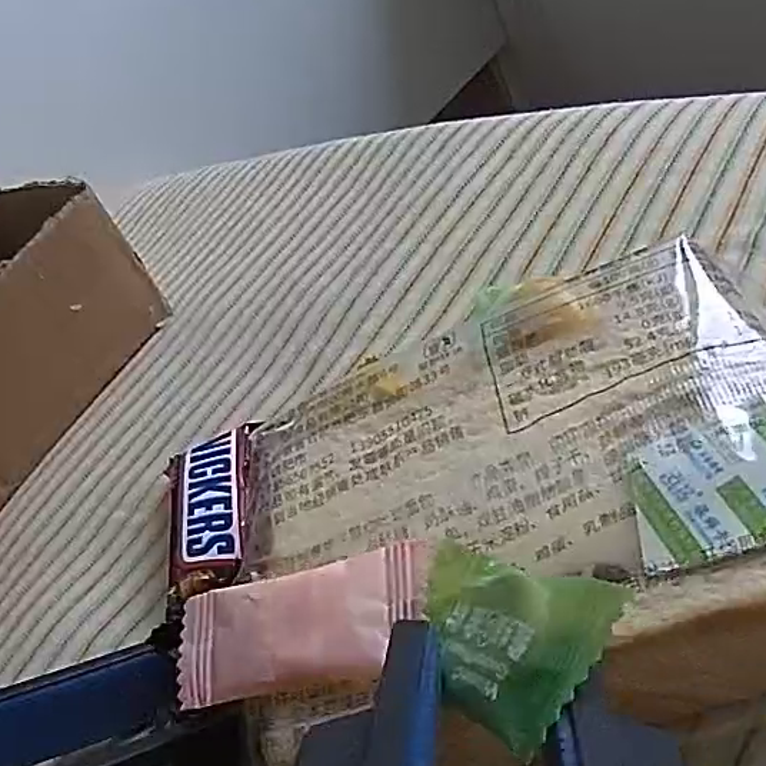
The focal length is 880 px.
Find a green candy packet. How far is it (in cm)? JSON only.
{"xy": [508, 633], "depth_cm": 11.2}
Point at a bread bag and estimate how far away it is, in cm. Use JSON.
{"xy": [616, 499], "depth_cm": 13.8}
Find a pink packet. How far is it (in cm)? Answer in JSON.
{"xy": [287, 642], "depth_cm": 13.6}
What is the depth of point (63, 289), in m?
0.287
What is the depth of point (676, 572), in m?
0.126
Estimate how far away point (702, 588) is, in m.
0.123
